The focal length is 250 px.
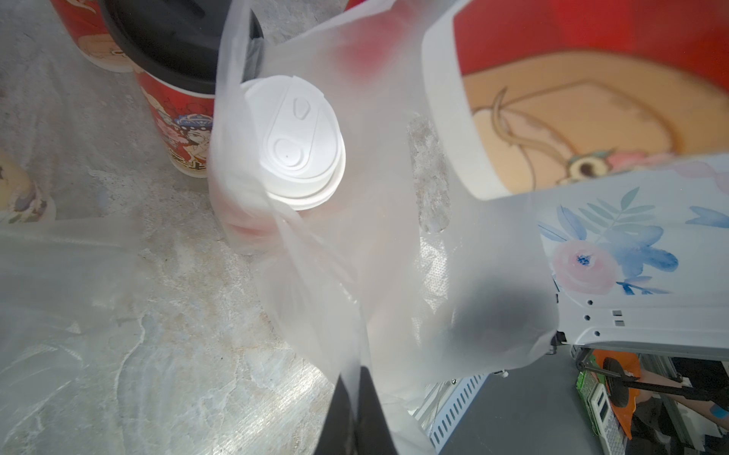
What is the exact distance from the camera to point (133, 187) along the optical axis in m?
0.263

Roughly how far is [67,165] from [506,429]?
70.1 centimetres

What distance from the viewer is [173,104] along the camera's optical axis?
175 millimetres

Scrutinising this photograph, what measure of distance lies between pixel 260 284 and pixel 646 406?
3.648ft

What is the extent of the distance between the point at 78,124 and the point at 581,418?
3.251 ft

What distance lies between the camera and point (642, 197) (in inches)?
19.10

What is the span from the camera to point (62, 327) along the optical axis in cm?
21.8

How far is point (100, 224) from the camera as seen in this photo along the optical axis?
0.802ft

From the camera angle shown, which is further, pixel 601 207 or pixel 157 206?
pixel 601 207

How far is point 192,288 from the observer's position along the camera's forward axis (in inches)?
10.67

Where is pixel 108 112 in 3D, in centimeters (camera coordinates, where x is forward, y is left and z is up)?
(26.6, 26.1, 11.7)

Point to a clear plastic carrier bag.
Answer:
(354, 256)

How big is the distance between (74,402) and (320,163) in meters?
0.282

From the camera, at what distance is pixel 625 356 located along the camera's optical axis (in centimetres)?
74.1

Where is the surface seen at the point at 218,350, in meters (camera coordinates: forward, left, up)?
(0.271, 0.149, -0.119)

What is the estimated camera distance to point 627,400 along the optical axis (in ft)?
2.271

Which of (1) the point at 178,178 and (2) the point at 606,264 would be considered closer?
(1) the point at 178,178

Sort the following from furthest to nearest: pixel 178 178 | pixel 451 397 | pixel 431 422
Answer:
pixel 451 397 > pixel 431 422 > pixel 178 178
